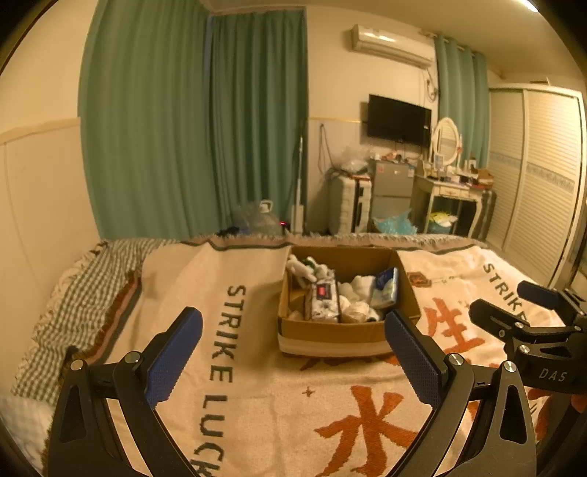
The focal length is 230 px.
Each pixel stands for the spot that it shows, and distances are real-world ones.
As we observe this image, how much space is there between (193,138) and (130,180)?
2.863ft

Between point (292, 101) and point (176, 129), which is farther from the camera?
point (292, 101)

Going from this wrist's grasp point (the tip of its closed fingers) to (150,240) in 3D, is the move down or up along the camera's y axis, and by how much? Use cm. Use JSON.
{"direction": "up", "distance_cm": 5.5}

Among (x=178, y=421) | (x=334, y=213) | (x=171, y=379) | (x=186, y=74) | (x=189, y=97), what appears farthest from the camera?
(x=334, y=213)

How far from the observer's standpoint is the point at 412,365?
0.247 feet

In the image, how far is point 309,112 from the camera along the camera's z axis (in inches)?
73.29

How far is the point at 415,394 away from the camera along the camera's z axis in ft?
0.87

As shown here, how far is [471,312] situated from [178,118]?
1699 millimetres

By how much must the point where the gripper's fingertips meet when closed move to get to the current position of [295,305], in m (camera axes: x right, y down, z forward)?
(0.009, 0.075, 0.285)

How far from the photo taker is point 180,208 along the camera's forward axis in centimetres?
140.2

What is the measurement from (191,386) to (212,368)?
5.4 centimetres

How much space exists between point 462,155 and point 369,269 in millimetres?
2499

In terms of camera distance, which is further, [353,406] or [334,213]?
[334,213]

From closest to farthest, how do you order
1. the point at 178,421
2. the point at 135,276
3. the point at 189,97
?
the point at 178,421
the point at 135,276
the point at 189,97

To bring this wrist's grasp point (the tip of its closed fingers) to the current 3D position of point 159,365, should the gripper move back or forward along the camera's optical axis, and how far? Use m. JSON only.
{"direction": "back", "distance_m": 0.065}

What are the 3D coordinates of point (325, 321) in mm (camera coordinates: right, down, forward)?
(53, 113, 327)

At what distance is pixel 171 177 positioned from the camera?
4.110ft

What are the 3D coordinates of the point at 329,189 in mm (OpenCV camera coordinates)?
(375, -561, 2157)

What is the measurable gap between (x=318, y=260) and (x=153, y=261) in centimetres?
42.3

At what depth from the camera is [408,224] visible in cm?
160.5

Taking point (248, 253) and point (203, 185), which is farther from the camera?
point (203, 185)

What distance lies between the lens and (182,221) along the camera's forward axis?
143.7 cm

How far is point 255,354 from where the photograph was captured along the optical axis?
1.190ft

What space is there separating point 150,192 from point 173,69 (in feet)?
2.85

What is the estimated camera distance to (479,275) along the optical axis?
47.8 cm

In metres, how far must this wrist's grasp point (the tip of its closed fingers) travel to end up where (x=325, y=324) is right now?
0.18

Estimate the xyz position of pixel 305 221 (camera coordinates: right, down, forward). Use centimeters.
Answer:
(15.1, -26.0, 232.7)
